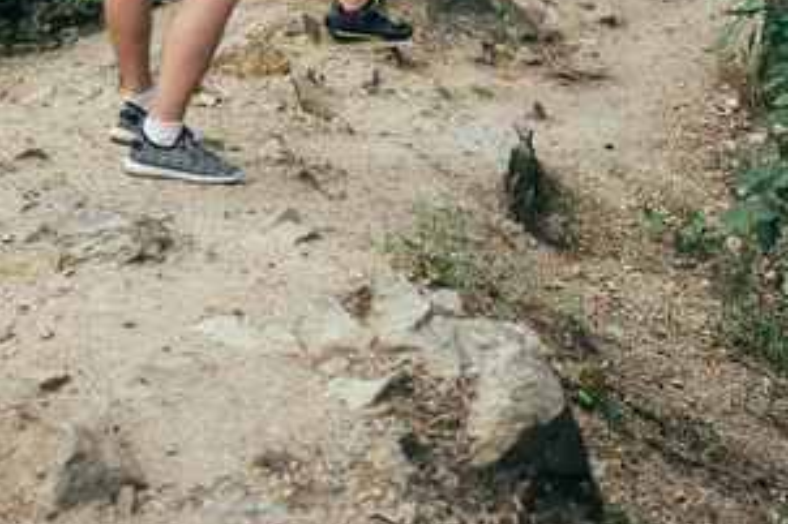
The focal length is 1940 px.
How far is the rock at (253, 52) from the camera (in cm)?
707.0
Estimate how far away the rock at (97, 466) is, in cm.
392.0
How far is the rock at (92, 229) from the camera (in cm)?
513.7
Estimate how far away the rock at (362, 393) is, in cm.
427.7
